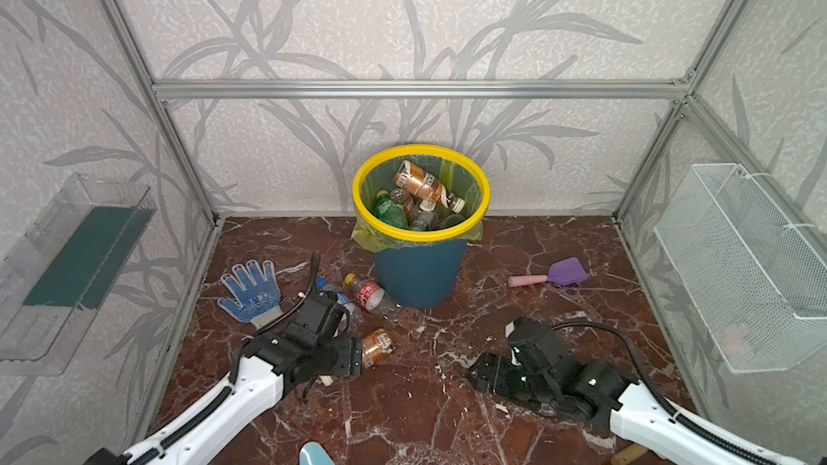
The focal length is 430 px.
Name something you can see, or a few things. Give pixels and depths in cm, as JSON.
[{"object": "purple pink toy scoop", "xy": [565, 272], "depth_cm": 110.3}]
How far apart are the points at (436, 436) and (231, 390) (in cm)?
47.8
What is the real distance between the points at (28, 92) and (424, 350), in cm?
84.6
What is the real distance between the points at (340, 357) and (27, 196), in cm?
55.7
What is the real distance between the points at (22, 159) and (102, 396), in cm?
45.6
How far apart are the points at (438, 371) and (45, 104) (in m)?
0.865
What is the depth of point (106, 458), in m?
0.420
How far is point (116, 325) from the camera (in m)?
0.876
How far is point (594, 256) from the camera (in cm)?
115.2
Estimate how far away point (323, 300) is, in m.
0.647
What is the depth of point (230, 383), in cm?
51.0
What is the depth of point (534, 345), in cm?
61.3
